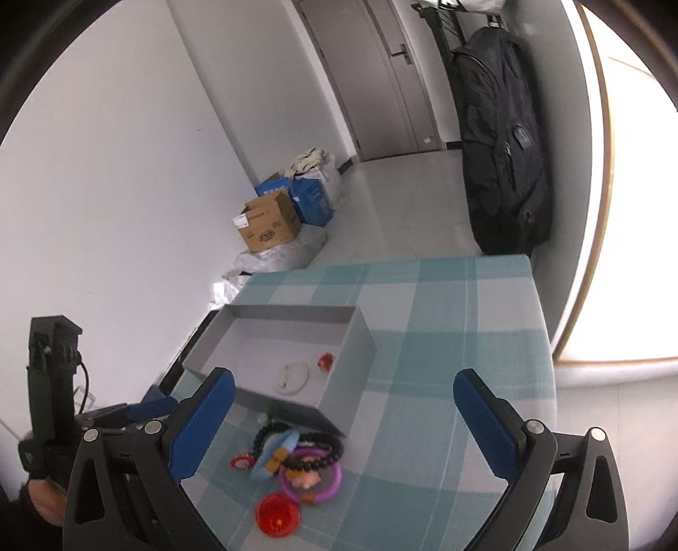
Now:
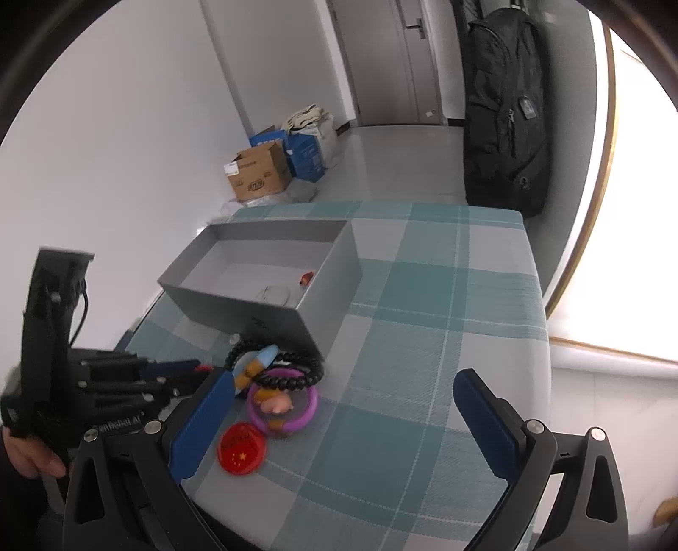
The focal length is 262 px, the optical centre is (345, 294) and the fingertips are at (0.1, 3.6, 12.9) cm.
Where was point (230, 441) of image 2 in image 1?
[267, 509]
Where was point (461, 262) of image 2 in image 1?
[471, 325]
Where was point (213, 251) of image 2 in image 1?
[232, 329]
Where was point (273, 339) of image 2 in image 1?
[297, 419]
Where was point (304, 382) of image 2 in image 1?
[327, 462]
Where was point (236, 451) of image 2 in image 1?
[273, 517]
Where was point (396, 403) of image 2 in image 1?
[413, 473]
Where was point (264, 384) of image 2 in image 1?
[291, 467]
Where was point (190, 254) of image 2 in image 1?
[210, 338]
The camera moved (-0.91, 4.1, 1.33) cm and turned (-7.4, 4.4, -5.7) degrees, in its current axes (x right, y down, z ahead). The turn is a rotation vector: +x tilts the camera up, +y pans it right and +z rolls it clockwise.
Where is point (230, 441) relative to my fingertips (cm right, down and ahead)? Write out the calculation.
Match in image 1: (267, 509)
Lens distortion: too large to triangulate
Depth ≈ 15.4 cm
Right of the camera ≈ -8.3 cm
Down from the camera ≈ 10.6 cm
Offset = (right, down, depth) − fingertips = (-8.3, 10.6, 15.4) − (0.1, 3.6, 12.9) = (-8.4, 7.0, 2.5) cm
If I closed now, would that point be between the fingertips? no
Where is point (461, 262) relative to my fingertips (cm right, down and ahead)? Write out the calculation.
Match in image 1: (471, 325)
Lens distortion: too large to triangulate
Depth ≈ 23.3 cm
Right of the camera ≈ 11.1 cm
Down from the camera ≈ -3.1 cm
Offset = (right, down, depth) − fingertips = (11.1, -3.1, 23.3) − (0.1, 3.6, 12.9) = (11.0, -6.7, 10.4) cm
If I closed now, would that point be between the fingertips? no
